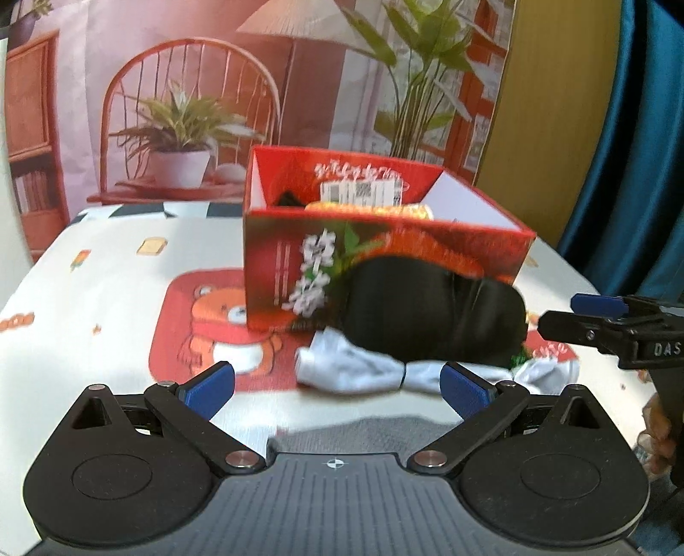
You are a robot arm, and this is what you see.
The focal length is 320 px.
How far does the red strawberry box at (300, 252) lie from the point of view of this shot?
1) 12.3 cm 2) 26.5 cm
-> 2)
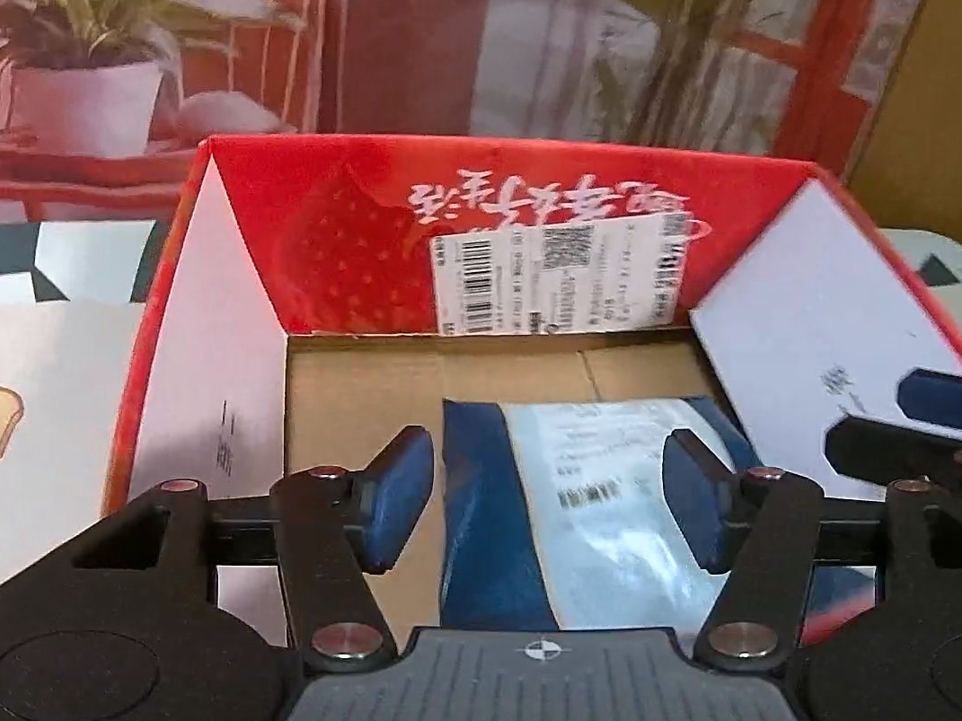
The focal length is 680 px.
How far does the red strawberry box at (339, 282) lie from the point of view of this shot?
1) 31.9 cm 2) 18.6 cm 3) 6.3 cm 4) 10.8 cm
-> 1)
